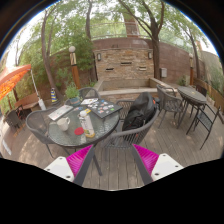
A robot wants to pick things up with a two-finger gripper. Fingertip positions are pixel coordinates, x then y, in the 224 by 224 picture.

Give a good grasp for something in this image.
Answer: [[78, 118], [89, 115]]

